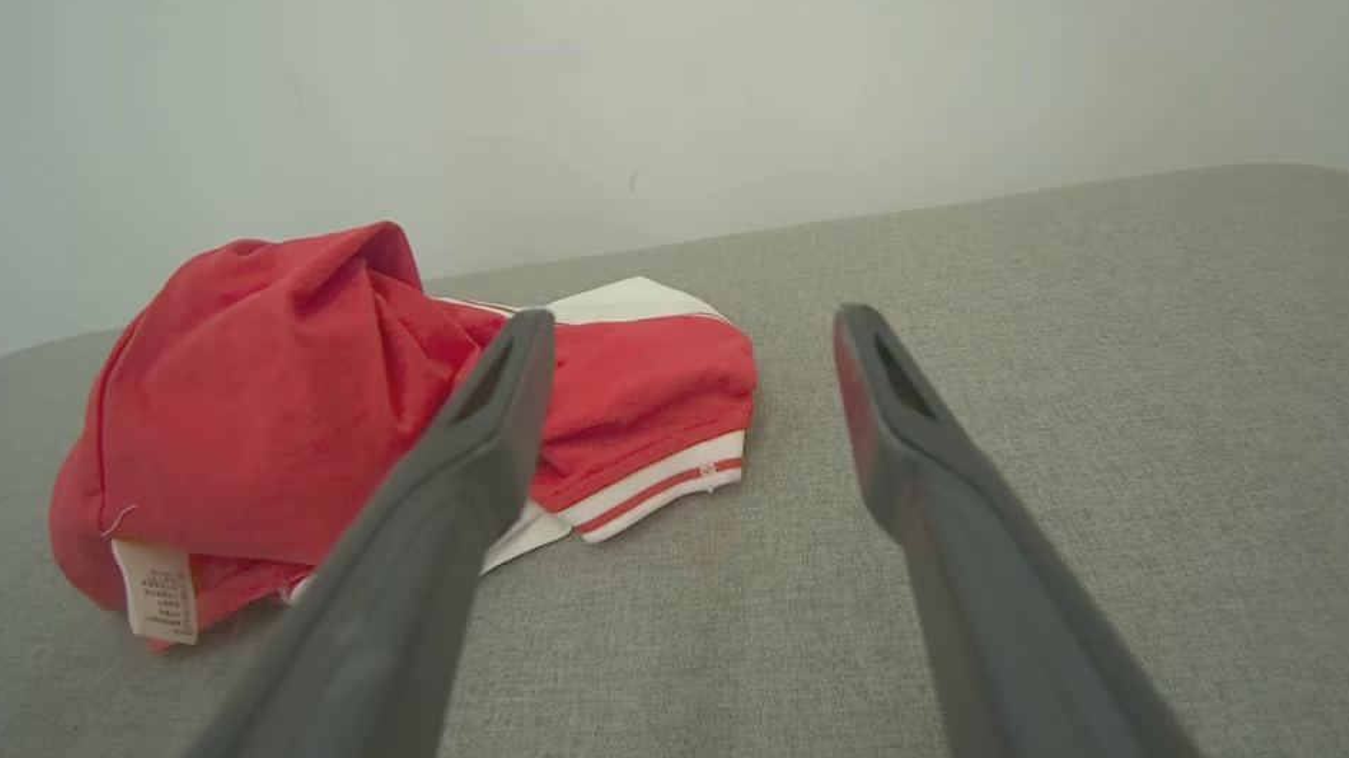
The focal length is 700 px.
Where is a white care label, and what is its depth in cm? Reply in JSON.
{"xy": [155, 568], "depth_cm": 21.3}
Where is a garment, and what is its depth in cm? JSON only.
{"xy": [289, 365], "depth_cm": 21.1}
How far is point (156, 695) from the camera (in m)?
0.221
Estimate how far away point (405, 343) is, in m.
0.234
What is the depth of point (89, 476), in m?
0.213
